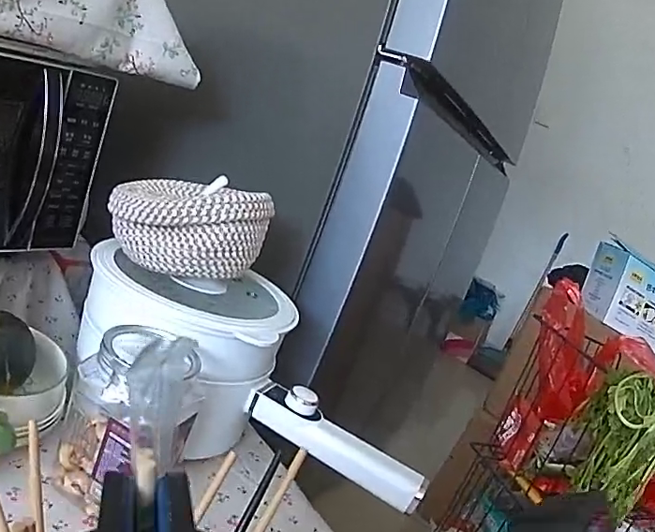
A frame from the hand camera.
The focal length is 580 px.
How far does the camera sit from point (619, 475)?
486 mm

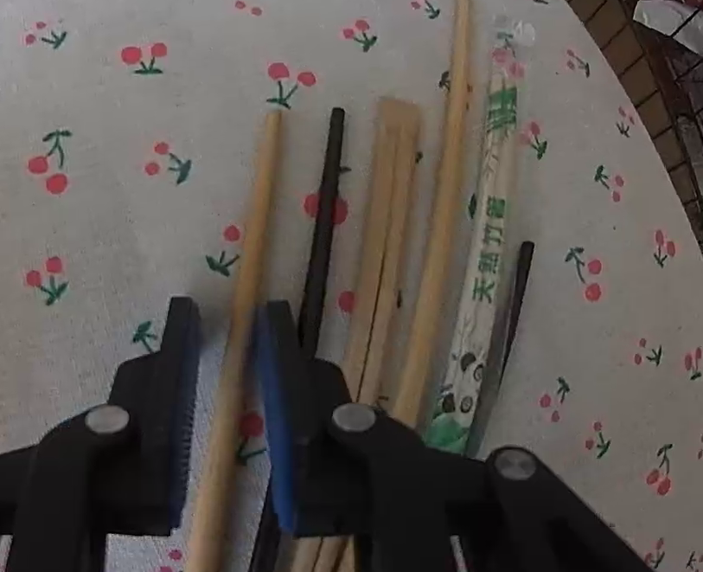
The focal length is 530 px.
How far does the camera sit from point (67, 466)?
66 mm

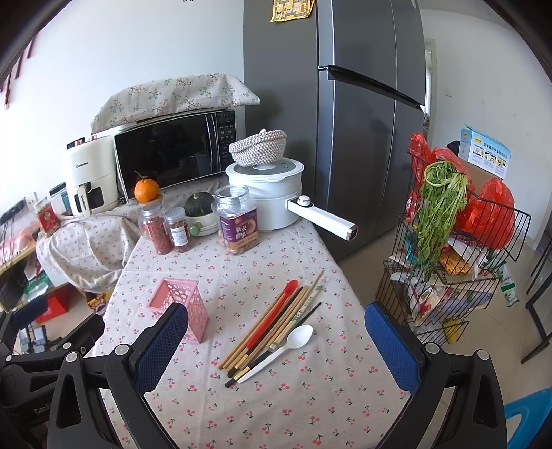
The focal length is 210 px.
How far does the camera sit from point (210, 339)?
352 mm

